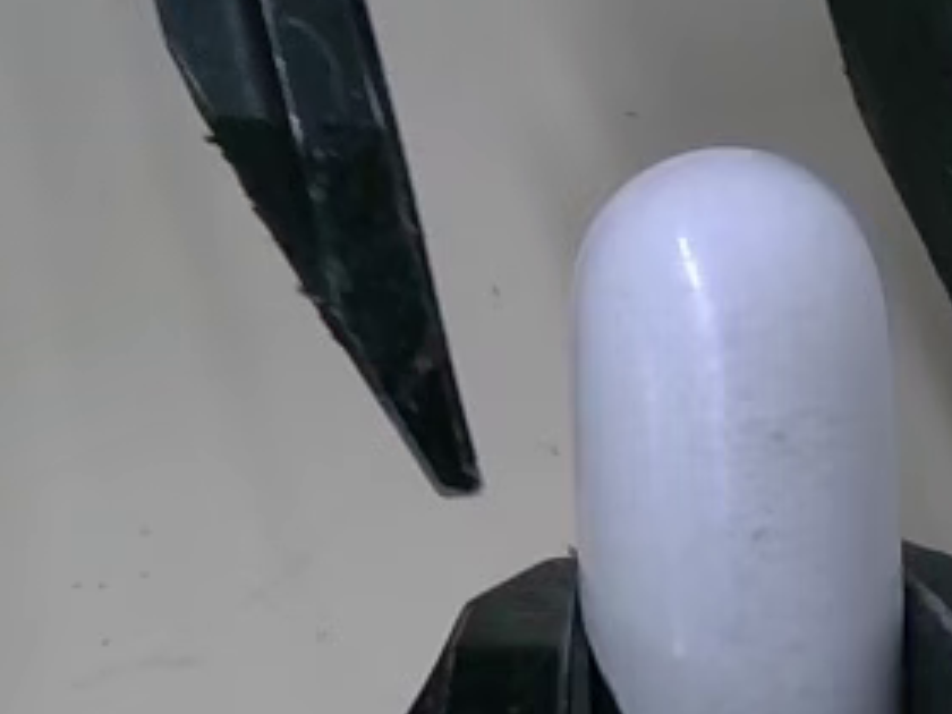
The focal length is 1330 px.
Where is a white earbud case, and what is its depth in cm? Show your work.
Location: (725, 532)
Edge pixels: (580, 555), (899, 543)
Apparent size = √((899 − 580)² + (555 − 543)²) = 319 px
Real size ≈ 1.9 cm
Distance = focal length × real size ÷ apparent size = 1330 × 1.9 ÷ 319 = 7.9 cm
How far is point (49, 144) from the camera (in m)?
0.247
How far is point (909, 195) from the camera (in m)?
0.117
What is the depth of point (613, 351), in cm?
8.1
